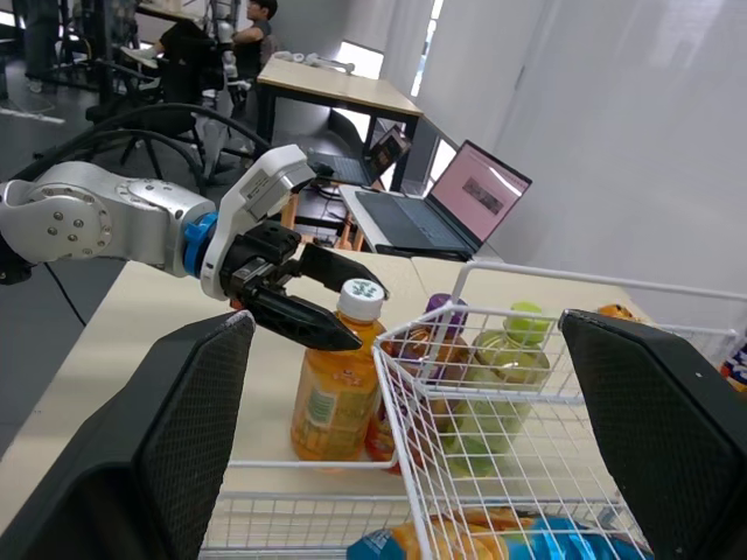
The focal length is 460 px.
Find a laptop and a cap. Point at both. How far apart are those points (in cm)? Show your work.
Laptop: pixel (405, 216), depth ≈ 125.6 cm
Cap: pixel (362, 296), depth ≈ 30.6 cm
Gap across the image ≈ 21.2 cm
Depth gap = 125.6 - 30.6 = 95.0 cm
Total distance = √(gap across the image² + depth gap²) = √(21.2² + 95.0²) = 97.3 cm
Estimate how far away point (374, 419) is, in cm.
37.6
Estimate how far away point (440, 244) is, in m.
1.155
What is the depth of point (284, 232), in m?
0.329
